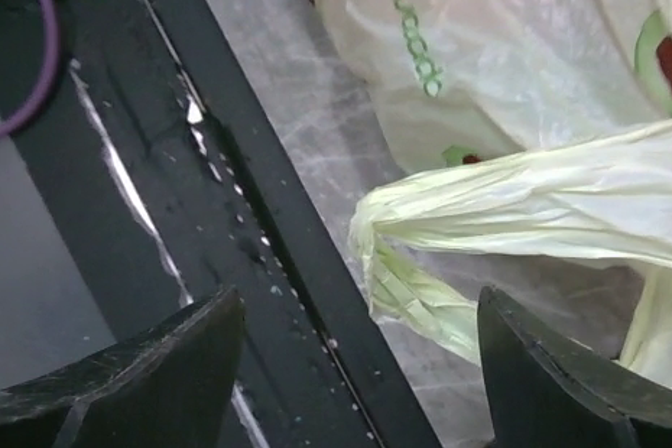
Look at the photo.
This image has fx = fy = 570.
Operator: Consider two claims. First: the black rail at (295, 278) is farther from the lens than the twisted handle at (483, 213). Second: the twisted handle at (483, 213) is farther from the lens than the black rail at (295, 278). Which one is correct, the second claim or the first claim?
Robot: The first claim.
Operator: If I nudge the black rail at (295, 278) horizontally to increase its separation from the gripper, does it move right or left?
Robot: Left.
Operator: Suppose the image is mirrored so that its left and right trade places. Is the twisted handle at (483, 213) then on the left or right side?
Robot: Left.
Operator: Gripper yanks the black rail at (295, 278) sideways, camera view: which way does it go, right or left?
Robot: Right.
